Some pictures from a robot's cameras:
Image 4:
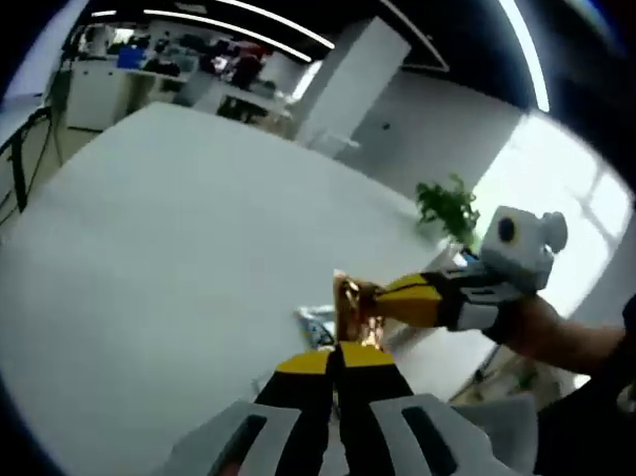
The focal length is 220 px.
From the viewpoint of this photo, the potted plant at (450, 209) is 88 centimeters away.
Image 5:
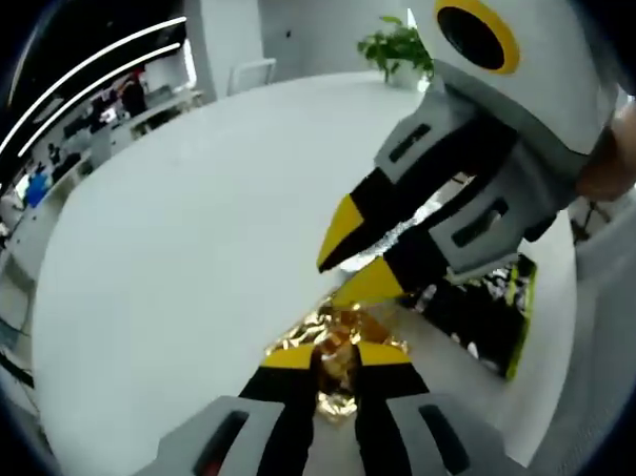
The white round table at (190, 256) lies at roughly 18 centimeters from the camera.
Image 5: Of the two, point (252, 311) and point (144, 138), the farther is point (144, 138).
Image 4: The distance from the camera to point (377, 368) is 8 centimeters.
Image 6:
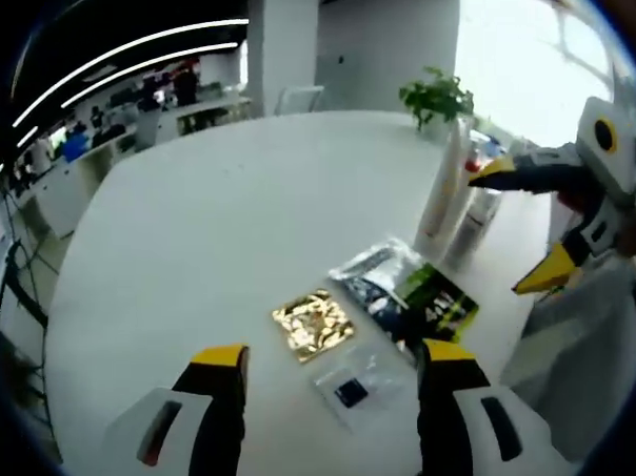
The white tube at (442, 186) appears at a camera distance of 22 centimeters.
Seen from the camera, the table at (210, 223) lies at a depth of 32 centimeters.
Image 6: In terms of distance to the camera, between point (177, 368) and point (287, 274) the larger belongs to point (287, 274).
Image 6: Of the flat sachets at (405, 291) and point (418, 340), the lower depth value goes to point (418, 340).
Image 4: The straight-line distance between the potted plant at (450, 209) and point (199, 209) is 96 centimeters.
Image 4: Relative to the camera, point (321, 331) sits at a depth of 28 centimeters.
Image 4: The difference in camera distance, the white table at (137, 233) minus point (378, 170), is -301 centimeters.
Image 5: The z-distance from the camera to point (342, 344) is 12 centimeters.
